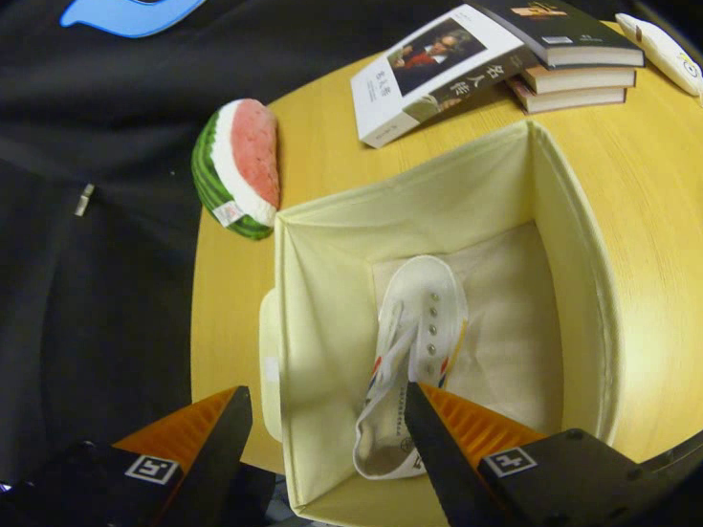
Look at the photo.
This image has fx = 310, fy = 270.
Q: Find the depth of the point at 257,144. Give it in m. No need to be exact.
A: 0.44 metres
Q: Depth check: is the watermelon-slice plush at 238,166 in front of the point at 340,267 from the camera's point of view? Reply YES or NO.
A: NO
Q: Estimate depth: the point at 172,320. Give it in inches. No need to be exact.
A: 29 inches
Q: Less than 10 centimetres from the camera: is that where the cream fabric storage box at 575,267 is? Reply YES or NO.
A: NO
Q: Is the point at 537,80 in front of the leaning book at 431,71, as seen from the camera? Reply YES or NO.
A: YES
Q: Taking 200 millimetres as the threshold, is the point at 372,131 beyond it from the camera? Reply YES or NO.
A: YES
